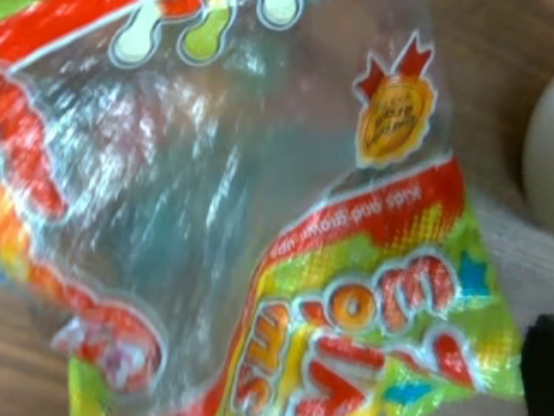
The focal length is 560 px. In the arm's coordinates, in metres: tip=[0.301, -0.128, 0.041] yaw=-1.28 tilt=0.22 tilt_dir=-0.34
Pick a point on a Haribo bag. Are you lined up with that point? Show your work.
Haribo bag: at (114, 76)
Going straight down, the gripper lands at: (230, 289)
Error right in the image ≈ -0.021 m
Error up in the image ≈ 0.044 m
Image right, in the arm's axes = (cos(yaw), sin(yaw)) = (cos(-1.28), sin(-1.28)) = (0.287, -0.958)
Image up, in the arm's axes = (-sin(yaw), cos(yaw)) = (0.958, 0.287)
Move = error right × image right + error up × image up = -0.021 × (0.287, -0.958) + 0.044 × (0.958, 0.287) = (0.036, 0.033) m
Target = tip + move = (0.301, -0.128) + (0.036, 0.033) = (0.337, -0.095) m
Distance to move = √(0.036² + 0.033²) = 0.049 m
Lined up (within 0.02 m)? 0.049 ≥ 0.02, so no
